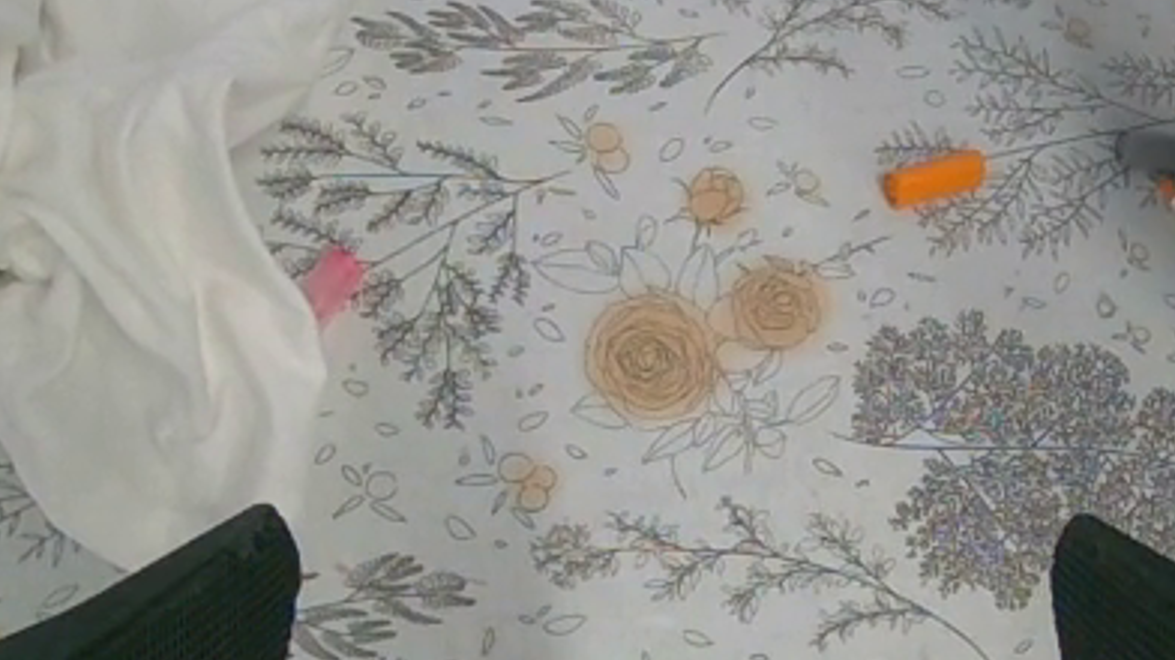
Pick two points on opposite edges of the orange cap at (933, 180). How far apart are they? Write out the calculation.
Physical size ≈ 3.4 cm
Opposite edges: (885, 195), (985, 165)
Apparent size = √((985 - 885)² + (195 - 165)²) = 104 px
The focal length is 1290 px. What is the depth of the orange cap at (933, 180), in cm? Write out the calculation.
Depth = focal length · physical size / apparent size = 1290 · 3.4 / 104 = 42.2 cm
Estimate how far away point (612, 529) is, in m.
0.36
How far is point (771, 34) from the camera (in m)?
0.42
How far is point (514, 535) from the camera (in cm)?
35.3
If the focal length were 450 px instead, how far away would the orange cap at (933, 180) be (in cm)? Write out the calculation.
Depth = focal length · physical size / apparent size = 450 · 3.4 / 104 = 14.7 cm
